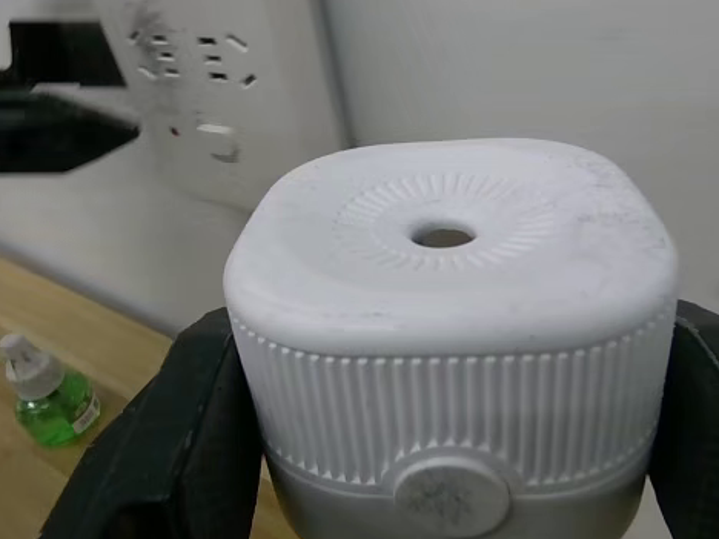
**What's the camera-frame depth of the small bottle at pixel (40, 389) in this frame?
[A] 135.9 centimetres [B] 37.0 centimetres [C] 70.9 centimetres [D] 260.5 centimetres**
[B]

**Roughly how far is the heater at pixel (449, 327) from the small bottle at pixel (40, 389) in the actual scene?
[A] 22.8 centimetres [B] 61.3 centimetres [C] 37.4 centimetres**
[C]

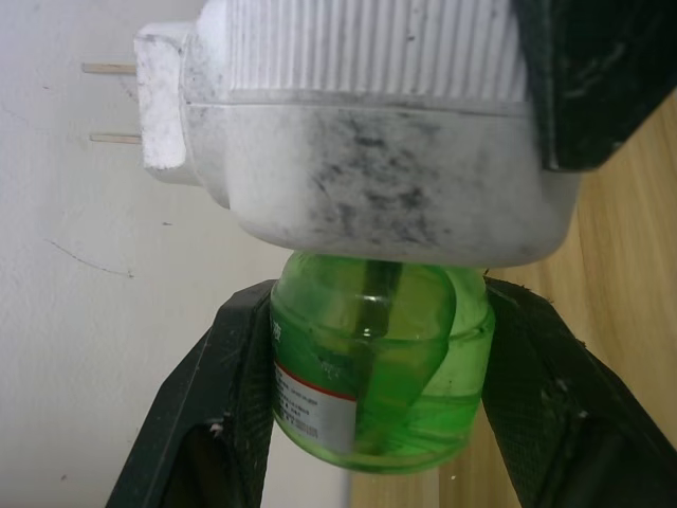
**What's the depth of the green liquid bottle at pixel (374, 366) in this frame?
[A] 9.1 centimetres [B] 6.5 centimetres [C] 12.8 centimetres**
[B]

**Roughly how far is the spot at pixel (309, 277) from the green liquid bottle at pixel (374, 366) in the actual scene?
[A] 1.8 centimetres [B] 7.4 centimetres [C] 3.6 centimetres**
[A]

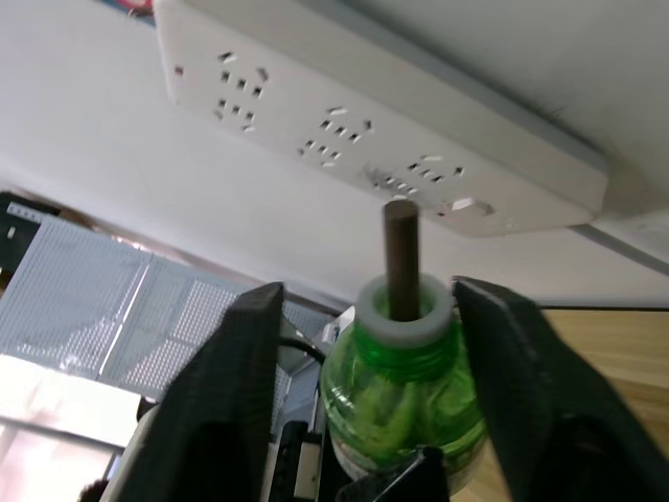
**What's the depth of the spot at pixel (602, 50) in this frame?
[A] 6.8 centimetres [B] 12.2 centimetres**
[B]

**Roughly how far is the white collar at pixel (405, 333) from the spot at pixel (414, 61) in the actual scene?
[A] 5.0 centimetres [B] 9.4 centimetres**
[B]

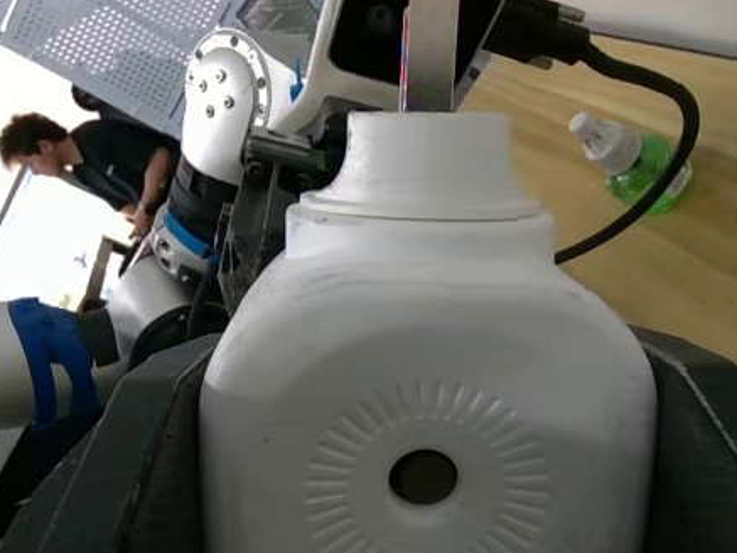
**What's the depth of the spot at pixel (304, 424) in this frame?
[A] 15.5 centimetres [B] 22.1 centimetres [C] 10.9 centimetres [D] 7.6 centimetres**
[D]

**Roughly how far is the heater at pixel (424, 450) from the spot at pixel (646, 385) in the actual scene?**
2.8 centimetres

